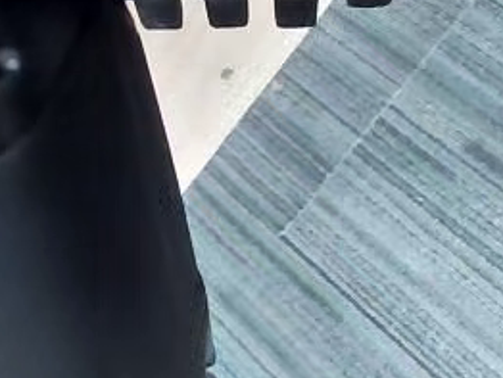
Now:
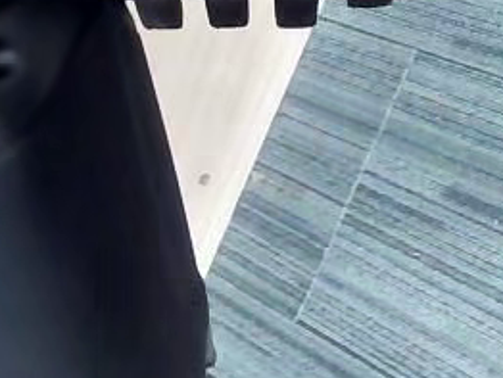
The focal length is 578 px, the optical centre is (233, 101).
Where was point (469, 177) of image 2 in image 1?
[495, 136]
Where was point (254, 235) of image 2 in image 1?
[258, 144]
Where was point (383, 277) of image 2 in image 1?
[379, 214]
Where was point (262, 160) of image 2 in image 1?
[285, 70]
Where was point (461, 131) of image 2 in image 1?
[501, 88]
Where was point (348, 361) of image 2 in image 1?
[322, 285]
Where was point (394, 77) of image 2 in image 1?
[448, 16]
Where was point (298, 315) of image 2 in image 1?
[283, 231]
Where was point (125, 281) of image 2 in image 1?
on the gripper
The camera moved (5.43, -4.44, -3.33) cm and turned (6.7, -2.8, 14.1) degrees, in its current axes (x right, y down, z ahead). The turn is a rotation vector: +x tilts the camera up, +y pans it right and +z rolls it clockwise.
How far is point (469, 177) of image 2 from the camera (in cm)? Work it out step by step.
Same point in image 1: (495, 136)
Lens distortion: small
Corrected for the turn = (495, 136) rotated by (-6.7, 2.8, -14.1) degrees = (541, 135)
Shift in x = 541 - 469 = 72 px
Pixels from centre = 541 - 233 = 308 px
Depth = (focal length * move right - pixels from centre * move ahead) / shift = (578 * 5.43 - 308 * (-3.33)) / 72 = (3138.54 - (-1025.64)) / 72 = 4164.18 / 72 = 57.8 cm
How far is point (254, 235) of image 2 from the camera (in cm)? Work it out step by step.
Same point in image 1: (258, 144)
Lens distortion: small
Corrected for the turn = (258, 144) rotated by (-6.7, 2.8, -14.1) degrees = (305, 201)
Shift in x = 305 - 254 = 51 px
Pixels from centre = 305 - 233 = 72 px
Depth = (focal length * move right - pixels from centre * move ahead) / shift = (578 * 5.43 - 72 * (-3.33)) / 51 = (3138.54 - (-239.76)) / 51 = 3378.3 / 51 = 66.2 cm
